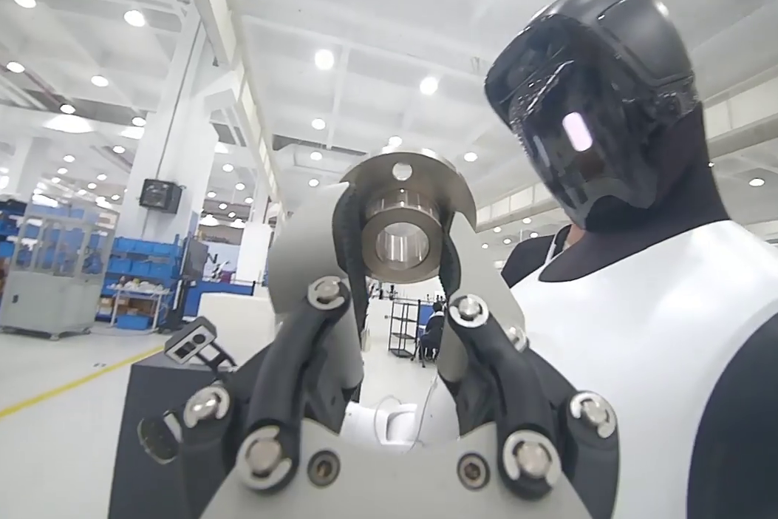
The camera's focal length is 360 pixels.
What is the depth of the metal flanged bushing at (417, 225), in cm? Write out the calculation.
Physical size ≈ 5.0 cm
Endpoints: (397, 148), (431, 276)
Size in the image = √((431 − 397)² + (276 − 148)²) = 132 px
Depth = focal length × physical size / size in the image = 360 × 5.0 / 132 = 13.6 cm
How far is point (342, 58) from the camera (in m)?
5.349
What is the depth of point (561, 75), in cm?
32.8
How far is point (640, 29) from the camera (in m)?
0.299
